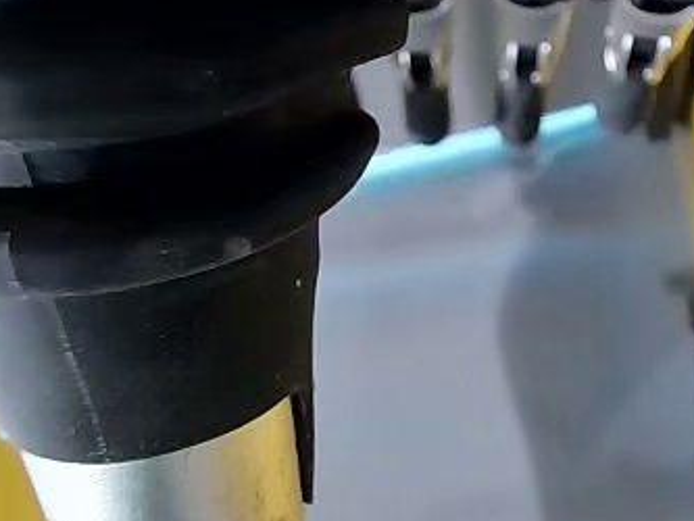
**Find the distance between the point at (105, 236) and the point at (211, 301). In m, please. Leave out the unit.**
0.014

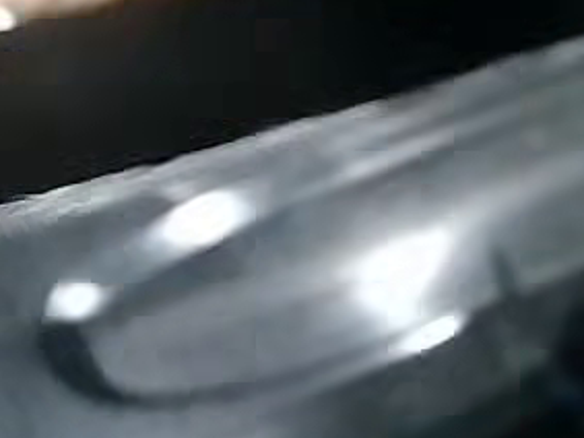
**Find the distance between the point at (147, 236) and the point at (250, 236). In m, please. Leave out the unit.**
0.029

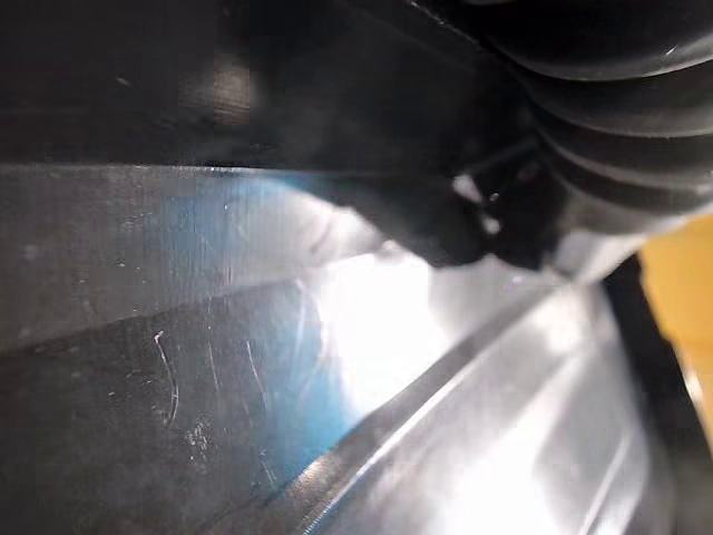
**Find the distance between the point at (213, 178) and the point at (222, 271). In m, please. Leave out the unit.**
0.019

